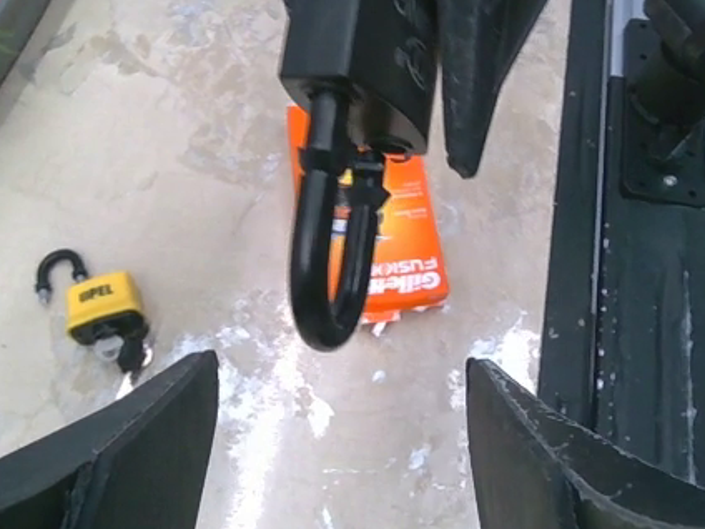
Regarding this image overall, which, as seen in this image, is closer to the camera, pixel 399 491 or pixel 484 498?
pixel 484 498

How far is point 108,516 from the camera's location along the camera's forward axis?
8.7 centimetres

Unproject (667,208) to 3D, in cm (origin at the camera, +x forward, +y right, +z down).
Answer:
(50.2, 24.9, -4.4)

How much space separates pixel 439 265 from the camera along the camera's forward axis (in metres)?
0.453

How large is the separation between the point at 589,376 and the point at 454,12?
0.357 meters

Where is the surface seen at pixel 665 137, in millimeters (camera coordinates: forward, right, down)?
(521, 258, -105)

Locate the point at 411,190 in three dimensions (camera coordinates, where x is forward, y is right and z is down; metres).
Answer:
(0.481, 0.044, -0.055)

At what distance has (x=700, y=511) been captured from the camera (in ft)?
0.215

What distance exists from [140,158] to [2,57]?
0.466 feet

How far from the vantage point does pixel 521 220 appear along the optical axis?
50.1 centimetres

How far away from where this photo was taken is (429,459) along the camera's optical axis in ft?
1.362

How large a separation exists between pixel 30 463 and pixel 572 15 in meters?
0.638

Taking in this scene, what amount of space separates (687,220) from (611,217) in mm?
60

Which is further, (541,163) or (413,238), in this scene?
(541,163)

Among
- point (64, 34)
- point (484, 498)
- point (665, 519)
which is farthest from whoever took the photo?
point (64, 34)

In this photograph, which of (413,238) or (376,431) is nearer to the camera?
(376,431)

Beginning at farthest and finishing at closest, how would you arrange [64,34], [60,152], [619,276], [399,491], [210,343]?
[64,34], [60,152], [619,276], [210,343], [399,491]

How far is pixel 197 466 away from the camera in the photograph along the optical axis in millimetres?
130

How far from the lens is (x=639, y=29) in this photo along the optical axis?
1.928 feet

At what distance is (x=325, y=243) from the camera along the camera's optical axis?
5.27 inches

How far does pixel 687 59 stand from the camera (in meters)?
0.450

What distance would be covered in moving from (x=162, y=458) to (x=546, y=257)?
1.379 feet

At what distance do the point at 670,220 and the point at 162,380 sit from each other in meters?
0.471
